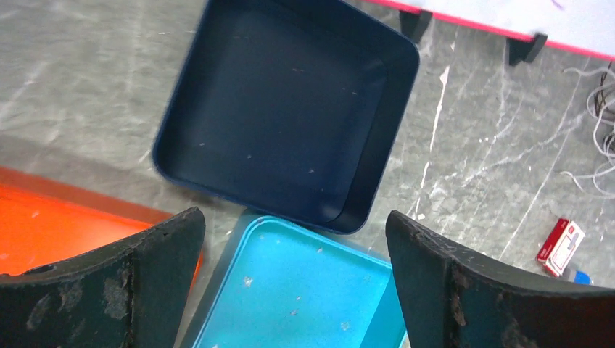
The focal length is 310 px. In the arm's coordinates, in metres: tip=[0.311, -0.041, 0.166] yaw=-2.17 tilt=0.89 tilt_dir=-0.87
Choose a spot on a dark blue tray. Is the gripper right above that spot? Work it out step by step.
Dark blue tray: at (285, 112)
Spot straight below the gripper: (248, 187)
Offset right in the image ~ 0.035 m
Offset up in the image ~ 0.073 m
Image right, in the arm's axes = (cos(yaw), sin(yaw)) = (cos(-2.17), sin(-2.17)) = (-0.564, -0.826)
Image up, in the arm's axes = (-sin(yaw), cos(yaw)) = (0.826, -0.564)
Move = offset right * image right + offset up * image up = 0.035 * (-0.564, -0.826) + 0.073 * (0.826, -0.564) = (0.041, -0.070) m
New position = tip + move = (0.311, -0.041) + (0.041, -0.070) = (0.352, -0.111) m
Distance to move = sqrt(0.041**2 + (-0.070)**2) = 0.081 m
Lined up (within 0.02 m)? 0.081 >= 0.02, so no
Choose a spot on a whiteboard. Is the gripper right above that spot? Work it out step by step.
Whiteboard: at (575, 22)
Spot straight below the gripper: (248, 187)
Offset right in the image ~ 0.349 m
Offset up in the image ~ 0.185 m
Image right, in the arm's axes = (cos(yaw), sin(yaw)) = (cos(-2.17), sin(-2.17)) = (-0.564, -0.826)
Image up, in the arm's axes = (-sin(yaw), cos(yaw)) = (0.826, -0.564)
Move = offset right * image right + offset up * image up = 0.349 * (-0.564, -0.826) + 0.185 * (0.826, -0.564) = (-0.044, -0.393) m
New position = tip + move = (0.311, -0.041) + (-0.044, -0.393) = (0.267, -0.434) m
Distance to move = sqrt((-0.044)**2 + (-0.393)**2) = 0.395 m
Lined up (within 0.02 m)? 0.395 >= 0.02, so no
